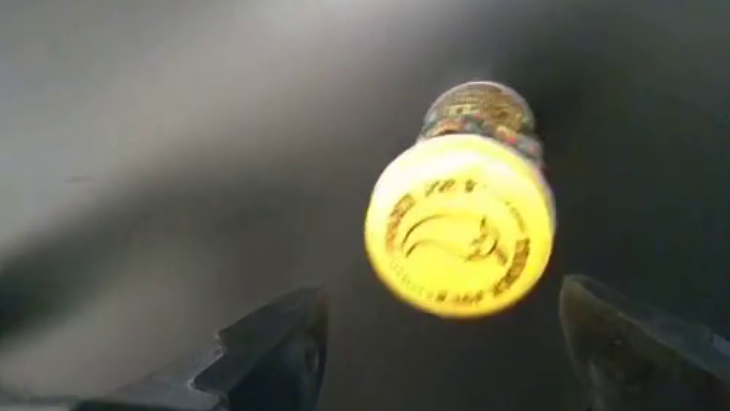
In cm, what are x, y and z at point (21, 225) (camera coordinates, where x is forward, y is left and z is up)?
(32.6, 22.4, -1.4)

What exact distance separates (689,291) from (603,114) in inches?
4.01

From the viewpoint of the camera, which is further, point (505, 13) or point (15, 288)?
point (15, 288)

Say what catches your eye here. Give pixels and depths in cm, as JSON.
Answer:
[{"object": "round yellow-lidded spice jar", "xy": [464, 236], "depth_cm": 12.0}]

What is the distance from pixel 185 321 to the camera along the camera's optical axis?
0.32 metres

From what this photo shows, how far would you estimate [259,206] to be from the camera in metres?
0.27

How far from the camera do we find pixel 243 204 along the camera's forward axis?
10.59 inches

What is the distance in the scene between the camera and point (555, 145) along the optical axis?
0.21 metres

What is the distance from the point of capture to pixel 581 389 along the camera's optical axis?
26.0 centimetres

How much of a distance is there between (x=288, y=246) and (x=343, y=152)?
6.8cm

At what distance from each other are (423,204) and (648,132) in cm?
13.6

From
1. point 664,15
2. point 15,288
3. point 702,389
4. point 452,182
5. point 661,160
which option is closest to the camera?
point 702,389

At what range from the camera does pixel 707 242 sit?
0.21 m

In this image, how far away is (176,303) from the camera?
1.039ft

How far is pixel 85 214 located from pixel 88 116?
0.216 feet

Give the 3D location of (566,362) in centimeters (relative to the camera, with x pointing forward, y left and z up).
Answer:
(25.4, -11.3, -8.8)

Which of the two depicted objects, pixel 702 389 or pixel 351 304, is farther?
pixel 351 304

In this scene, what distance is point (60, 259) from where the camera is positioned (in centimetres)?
33.0
